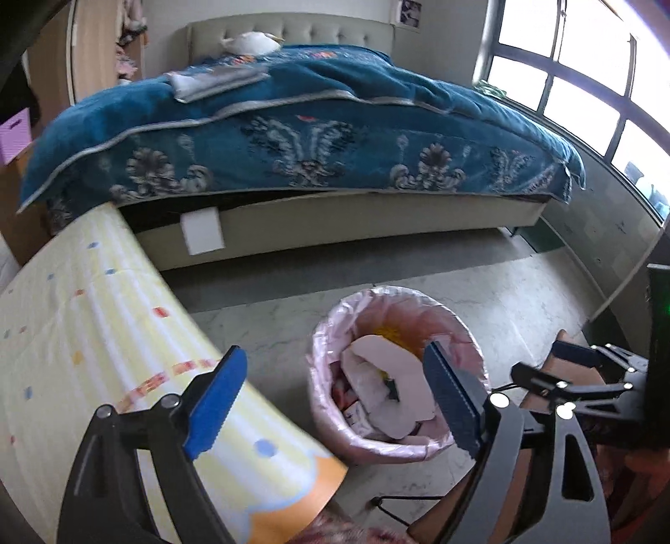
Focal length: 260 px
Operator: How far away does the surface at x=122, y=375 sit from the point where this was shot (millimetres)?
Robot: 133 mm
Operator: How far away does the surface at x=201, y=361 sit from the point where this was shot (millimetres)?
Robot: 179 mm
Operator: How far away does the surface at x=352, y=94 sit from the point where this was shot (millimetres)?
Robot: 355 mm
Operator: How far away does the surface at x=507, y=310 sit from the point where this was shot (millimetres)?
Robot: 756 mm
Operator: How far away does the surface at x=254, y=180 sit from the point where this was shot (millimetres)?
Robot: 434 mm
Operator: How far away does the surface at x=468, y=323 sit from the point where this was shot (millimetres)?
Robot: 706 mm
